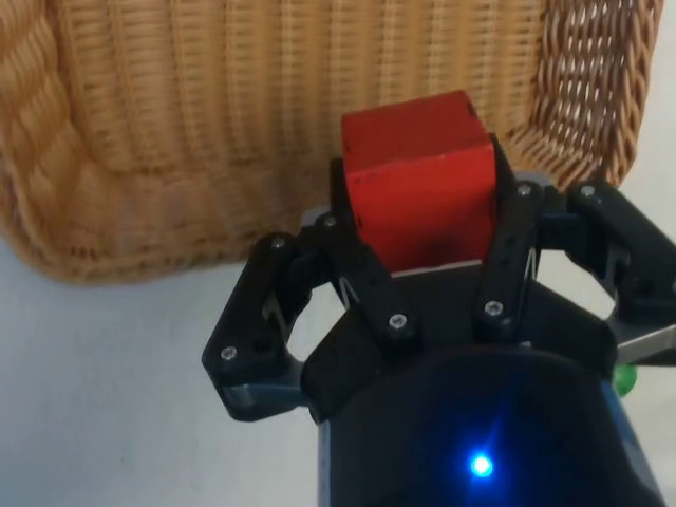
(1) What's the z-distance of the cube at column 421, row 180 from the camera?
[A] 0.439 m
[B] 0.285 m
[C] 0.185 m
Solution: C
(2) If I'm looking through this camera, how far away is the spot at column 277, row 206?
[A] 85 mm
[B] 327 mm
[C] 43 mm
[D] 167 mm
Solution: B
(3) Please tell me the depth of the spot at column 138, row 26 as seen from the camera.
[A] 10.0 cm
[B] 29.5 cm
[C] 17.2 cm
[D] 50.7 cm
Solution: B
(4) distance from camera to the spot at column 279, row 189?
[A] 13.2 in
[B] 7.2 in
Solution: A
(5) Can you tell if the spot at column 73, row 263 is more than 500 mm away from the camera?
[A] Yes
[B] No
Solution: B
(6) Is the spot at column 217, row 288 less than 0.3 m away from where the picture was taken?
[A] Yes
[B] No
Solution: B
